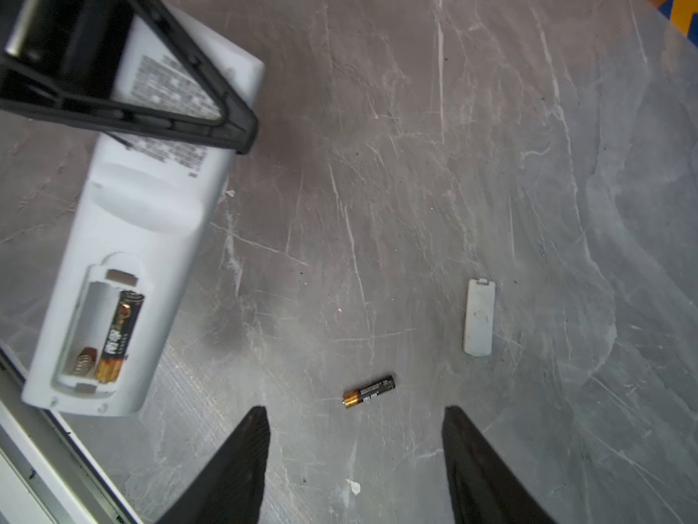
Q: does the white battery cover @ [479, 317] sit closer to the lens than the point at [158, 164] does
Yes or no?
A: no
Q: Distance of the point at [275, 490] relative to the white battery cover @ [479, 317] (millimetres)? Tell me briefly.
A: Roughly 207 mm.
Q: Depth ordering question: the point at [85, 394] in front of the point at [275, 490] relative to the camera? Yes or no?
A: yes
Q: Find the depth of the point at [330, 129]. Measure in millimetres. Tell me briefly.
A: The point at [330, 129] sits about 279 mm away.
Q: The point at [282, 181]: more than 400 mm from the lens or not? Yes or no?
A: no
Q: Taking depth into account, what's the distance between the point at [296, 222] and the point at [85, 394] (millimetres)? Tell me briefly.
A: Just about 168 mm.
